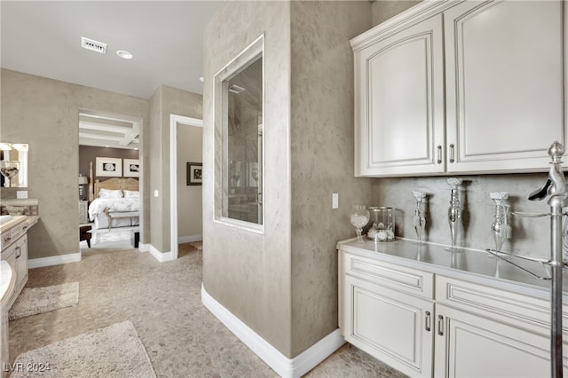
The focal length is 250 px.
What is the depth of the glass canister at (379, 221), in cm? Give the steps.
Opposite edges: (381, 206), (381, 241)
Real size: about 28.8 cm
Size in pixels = 241 - 206 = 35 px
Distance = focal length * real size / size in pixels = 250 * 28.8 / 35 = 205.7 cm
